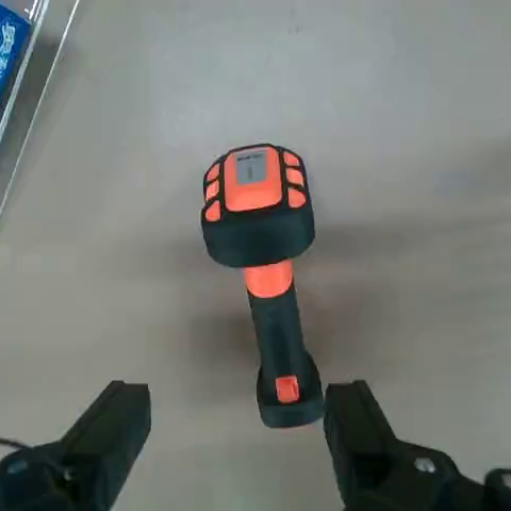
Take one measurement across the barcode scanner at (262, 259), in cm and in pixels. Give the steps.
Real span ~ 20.1 cm
Edges: (246, 146), (287, 427)
Apparent span = sqrt((287 - 246)**2 + (427 - 146)**2) = 284 px
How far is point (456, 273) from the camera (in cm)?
33.4
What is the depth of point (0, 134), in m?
0.291
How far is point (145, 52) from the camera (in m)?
0.293
